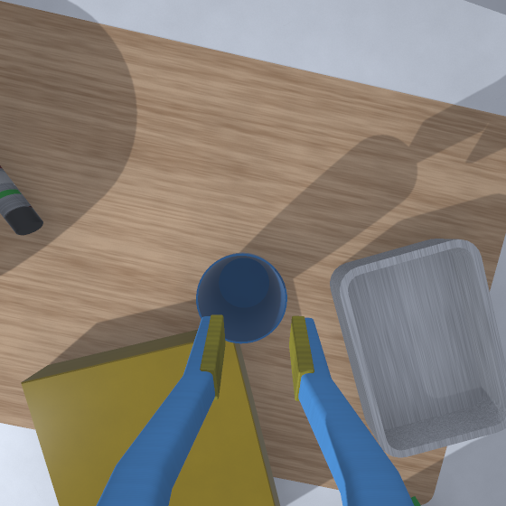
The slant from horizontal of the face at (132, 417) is 0 deg.
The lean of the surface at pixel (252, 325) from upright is 5 deg.
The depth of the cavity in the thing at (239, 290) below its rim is 5.1 cm.
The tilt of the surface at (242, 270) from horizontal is 0 deg.
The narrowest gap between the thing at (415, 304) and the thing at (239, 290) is 4.2 cm.
